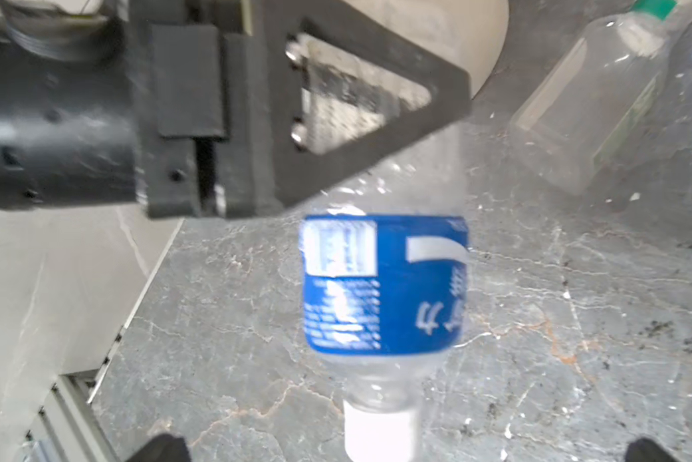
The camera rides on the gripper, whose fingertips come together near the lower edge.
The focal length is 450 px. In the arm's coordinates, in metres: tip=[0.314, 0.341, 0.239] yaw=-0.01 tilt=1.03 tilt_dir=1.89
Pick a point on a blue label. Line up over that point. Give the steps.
Blue label: pixel (385, 265)
Going straight down, the gripper lands at: (579, 450)
Gap right in the picture ≈ -0.023 m
Gap up in the picture ≈ 0.053 m
Picture right, in the arm's axes = (cos(yaw), sin(yaw)) = (cos(-0.01), sin(-0.01)) = (1.000, -0.010)
Picture up, in the arm's axes = (-sin(yaw), cos(yaw)) = (0.010, 1.000)
Move = gap right · picture right + gap up · picture up = -0.023 · (1.000, -0.010) + 0.053 · (0.010, 1.000) = (-0.022, 0.053) m
Goal = tip + move = (0.314, 0.341) + (-0.022, 0.053) = (0.292, 0.394) m
Distance to move = √((-0.022)² + 0.053²) = 0.057 m
Lined up before the move (within 0.02 m)? 0.057 ≥ 0.02, so no
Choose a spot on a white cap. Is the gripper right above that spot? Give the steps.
White cap: pixel (381, 435)
Going straight down, the gripper lands at: (579, 450)
Gap right in the picture ≈ -0.045 m
Gap up in the picture ≈ 0.006 m
Picture right, in the arm's axes = (cos(yaw), sin(yaw)) = (cos(-0.01), sin(-0.01)) = (1.000, -0.010)
Picture up, in the arm's axes = (-sin(yaw), cos(yaw)) = (0.010, 1.000)
Move = gap right · picture right + gap up · picture up = -0.045 · (1.000, -0.010) + 0.006 · (0.010, 1.000) = (-0.045, 0.006) m
Goal = tip + move = (0.314, 0.341) + (-0.045, 0.006) = (0.269, 0.347) m
Distance to move = √((-0.045)² + 0.006²) = 0.045 m
Lined up (within 0.02 m)? 0.045 ≥ 0.02, so no
